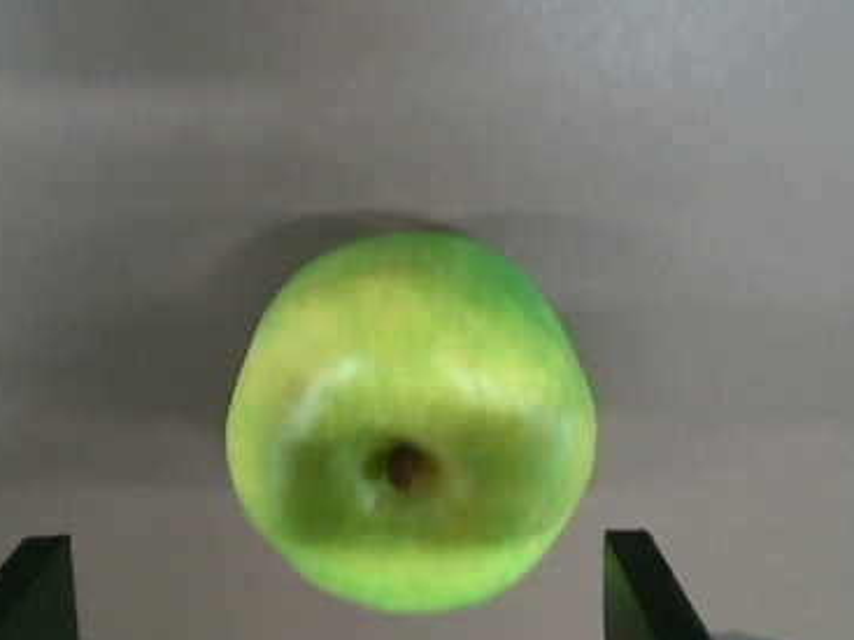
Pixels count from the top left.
How far must the end effector travel sideways and vertically to aim directly at the apple?
a) right: 0.013 m and down: 0.021 m b) right: 0.013 m and up: 0.021 m
b
How far must you still advance to be level with the apple?
0.014 m
